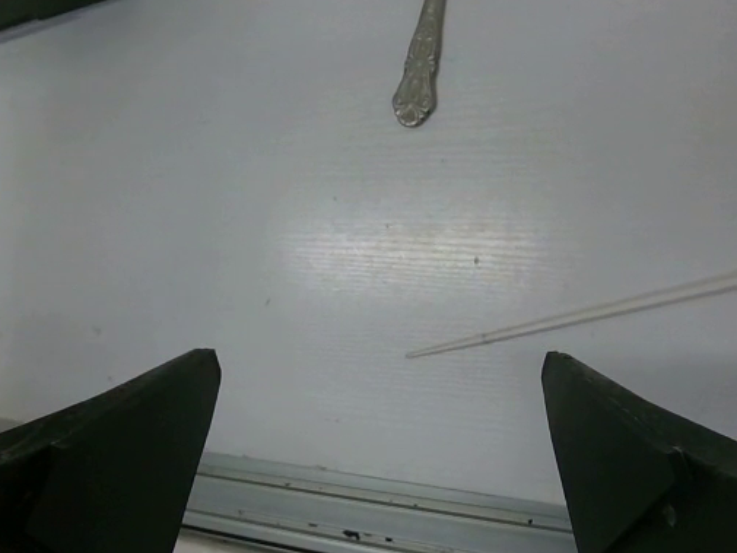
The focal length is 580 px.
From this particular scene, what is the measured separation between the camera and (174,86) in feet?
1.405

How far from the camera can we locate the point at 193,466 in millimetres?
136

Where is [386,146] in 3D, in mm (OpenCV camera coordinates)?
(11, -80, 355)

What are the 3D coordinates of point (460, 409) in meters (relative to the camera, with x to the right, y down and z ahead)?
(0.054, 0.078, 0.333)

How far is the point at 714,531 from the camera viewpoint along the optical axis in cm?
6.5

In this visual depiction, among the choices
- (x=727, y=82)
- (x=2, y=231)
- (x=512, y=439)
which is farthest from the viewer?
(x=2, y=231)

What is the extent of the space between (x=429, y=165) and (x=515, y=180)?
0.053 metres

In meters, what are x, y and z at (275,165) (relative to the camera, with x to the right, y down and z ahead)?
(-0.062, -0.074, 0.390)

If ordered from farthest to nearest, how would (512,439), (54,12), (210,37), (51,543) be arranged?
(54,12)
(210,37)
(512,439)
(51,543)

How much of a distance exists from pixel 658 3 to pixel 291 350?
29.3cm

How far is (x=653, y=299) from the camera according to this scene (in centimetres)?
28.9

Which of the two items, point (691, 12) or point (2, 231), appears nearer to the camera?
point (691, 12)

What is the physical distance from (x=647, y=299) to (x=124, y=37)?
1.365ft

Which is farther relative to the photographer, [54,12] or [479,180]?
[54,12]

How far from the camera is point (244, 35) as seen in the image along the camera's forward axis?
1.318 feet

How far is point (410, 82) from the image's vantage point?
0.348 meters

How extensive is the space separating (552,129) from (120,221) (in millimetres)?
325

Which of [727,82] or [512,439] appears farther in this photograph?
[512,439]

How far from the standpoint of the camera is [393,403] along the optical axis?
0.351 metres

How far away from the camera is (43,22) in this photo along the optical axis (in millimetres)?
489

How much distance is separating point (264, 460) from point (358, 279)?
143 mm

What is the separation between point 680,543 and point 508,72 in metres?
0.295

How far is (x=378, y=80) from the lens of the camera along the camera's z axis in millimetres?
358
